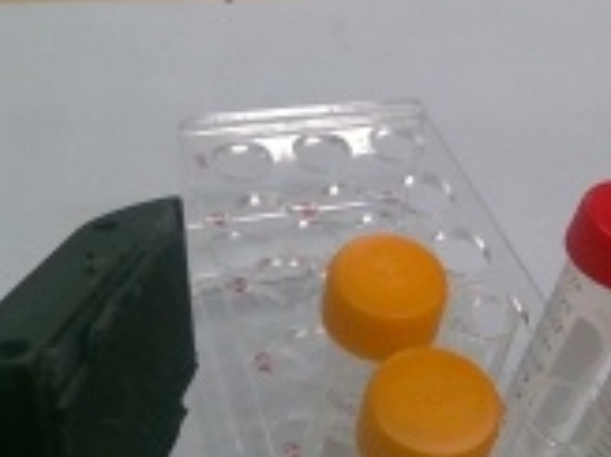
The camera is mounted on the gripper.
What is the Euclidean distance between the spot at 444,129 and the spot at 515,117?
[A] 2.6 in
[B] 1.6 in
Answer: B
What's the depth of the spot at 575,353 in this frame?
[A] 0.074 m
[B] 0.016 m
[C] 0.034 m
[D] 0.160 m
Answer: D
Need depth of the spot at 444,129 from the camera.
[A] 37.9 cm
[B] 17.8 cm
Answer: A
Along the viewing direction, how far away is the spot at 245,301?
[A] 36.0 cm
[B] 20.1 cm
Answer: B
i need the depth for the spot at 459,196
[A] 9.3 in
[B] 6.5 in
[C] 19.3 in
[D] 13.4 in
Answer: A
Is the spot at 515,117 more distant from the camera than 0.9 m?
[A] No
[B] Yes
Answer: A
